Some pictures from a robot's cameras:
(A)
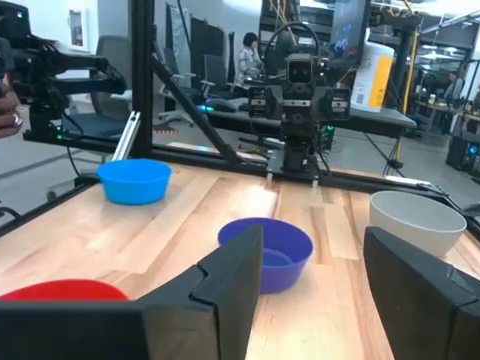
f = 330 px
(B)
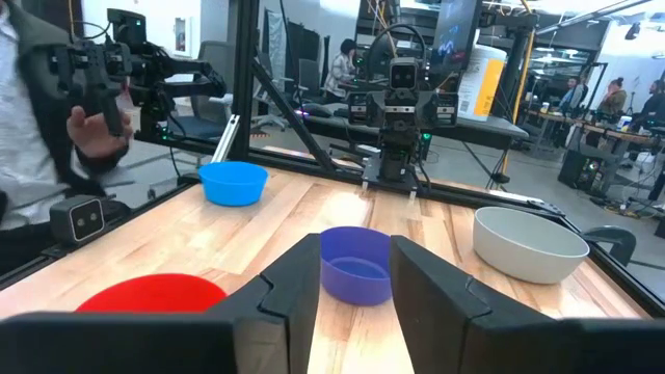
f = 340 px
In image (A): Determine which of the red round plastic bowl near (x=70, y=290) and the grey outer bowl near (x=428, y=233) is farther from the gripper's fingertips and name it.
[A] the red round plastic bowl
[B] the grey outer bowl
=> [B] the grey outer bowl
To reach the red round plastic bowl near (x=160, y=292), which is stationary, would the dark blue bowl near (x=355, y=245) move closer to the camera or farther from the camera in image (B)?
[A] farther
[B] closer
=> [B] closer
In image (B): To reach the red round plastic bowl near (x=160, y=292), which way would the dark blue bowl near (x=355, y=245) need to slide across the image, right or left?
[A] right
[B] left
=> [B] left
